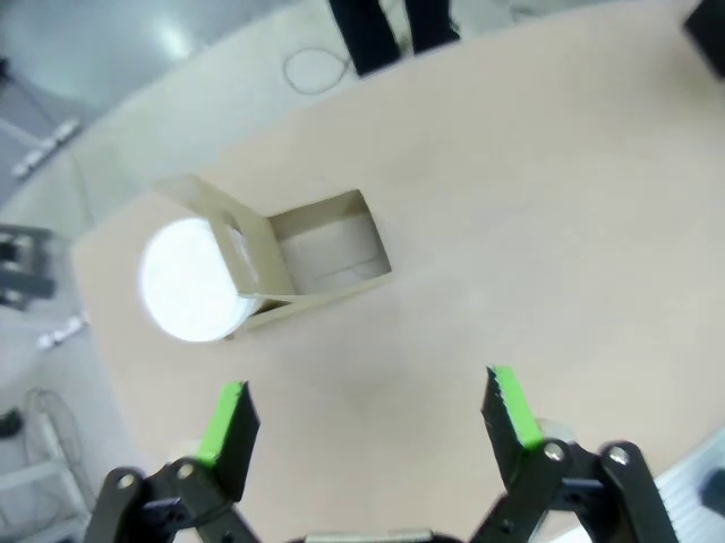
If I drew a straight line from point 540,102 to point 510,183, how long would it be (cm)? Just about 12.1 centimetres.
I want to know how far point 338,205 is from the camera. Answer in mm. 392 millimetres.
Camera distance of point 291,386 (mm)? Around 438 millimetres.
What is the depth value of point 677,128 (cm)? About 41.5 centimetres.
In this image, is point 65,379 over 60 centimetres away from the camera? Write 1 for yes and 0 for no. 1
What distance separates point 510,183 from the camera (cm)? It's roughly 43.4 centimetres from the lens.
